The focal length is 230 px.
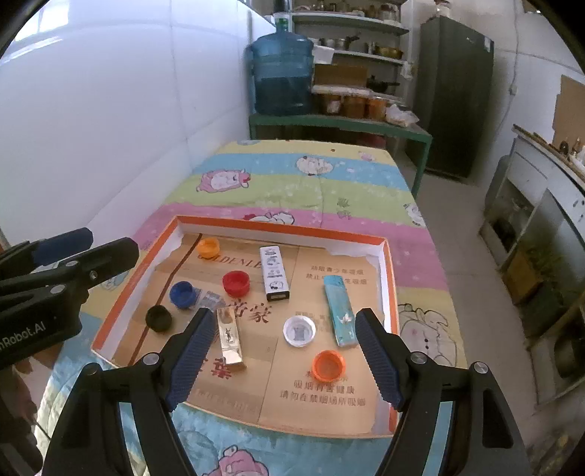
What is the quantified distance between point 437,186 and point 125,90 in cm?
197.9

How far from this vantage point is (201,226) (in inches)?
12.47

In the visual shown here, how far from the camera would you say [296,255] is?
294mm

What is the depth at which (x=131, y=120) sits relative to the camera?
29.0 centimetres

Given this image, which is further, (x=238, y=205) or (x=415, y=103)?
(x=415, y=103)

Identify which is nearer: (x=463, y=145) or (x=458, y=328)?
(x=458, y=328)

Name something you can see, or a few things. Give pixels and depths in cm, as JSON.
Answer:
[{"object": "shallow orange-rimmed cardboard tray", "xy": [283, 231], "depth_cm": 29.8}, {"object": "dark fridge", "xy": [455, 93], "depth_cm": 123.5}]

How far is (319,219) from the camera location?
0.357 meters

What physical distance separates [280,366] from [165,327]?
129mm

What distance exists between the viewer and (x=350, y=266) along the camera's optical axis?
0.919 ft

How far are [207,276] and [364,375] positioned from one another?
20.8 cm

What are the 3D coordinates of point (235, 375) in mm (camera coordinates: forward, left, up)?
(181, 52, -126)

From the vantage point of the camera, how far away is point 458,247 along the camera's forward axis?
1068 mm

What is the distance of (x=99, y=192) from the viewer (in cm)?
25.5

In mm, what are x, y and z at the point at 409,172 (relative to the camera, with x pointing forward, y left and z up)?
(1715, -986, 562)

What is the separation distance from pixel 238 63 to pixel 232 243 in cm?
76.7

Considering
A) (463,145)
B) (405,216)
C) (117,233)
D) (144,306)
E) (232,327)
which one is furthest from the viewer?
(463,145)

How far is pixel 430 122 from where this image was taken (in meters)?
1.461
